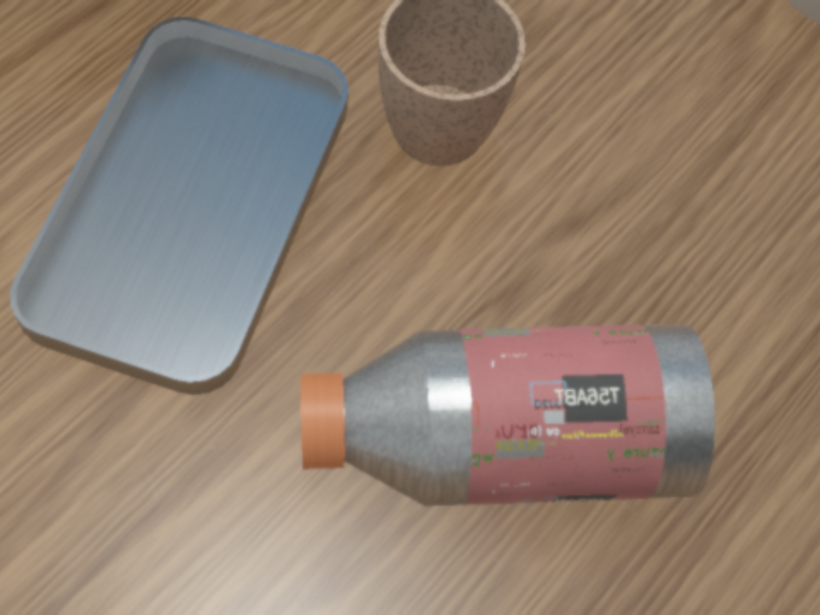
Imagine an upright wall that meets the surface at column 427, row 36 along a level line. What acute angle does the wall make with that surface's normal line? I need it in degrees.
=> 83°.
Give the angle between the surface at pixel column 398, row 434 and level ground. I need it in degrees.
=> 44°.
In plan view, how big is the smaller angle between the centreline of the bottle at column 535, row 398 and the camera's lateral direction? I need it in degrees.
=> 3°.
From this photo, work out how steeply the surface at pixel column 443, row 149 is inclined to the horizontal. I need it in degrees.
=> 79°.
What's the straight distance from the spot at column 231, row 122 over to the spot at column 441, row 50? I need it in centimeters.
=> 8.3 cm.
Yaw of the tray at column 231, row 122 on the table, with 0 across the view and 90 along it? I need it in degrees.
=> 72°.
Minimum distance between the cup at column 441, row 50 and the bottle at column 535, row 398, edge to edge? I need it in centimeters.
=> 7.7 cm.
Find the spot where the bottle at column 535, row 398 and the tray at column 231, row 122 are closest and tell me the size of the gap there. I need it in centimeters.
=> 2.9 cm.
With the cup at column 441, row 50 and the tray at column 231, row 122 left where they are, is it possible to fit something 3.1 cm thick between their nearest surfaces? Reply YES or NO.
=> NO.
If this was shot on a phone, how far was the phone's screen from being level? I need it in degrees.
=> 26°.
